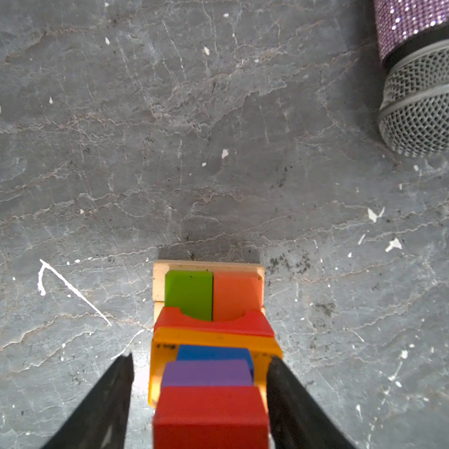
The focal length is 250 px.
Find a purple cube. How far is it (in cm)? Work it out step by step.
Location: (193, 373)
Endpoints: (163, 374), (250, 372)
Size in pixels = √((250 − 163)² + (374 − 372)²) = 87 px
Real size ≈ 3.0 cm
Distance = focal length × real size ÷ size in pixels = 250 × 3.0 ÷ 87 = 8.6 cm
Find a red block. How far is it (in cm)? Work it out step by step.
Location: (203, 417)
Endpoints: (153, 417), (268, 417)
Size in pixels = 268 − 153 = 115 px
Real size ≈ 3.2 cm
Distance = focal length × real size ÷ size in pixels = 250 × 3.2 ÷ 115 = 7.0 cm
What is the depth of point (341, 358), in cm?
17.9
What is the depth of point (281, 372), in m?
0.084
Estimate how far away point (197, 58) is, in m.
0.179
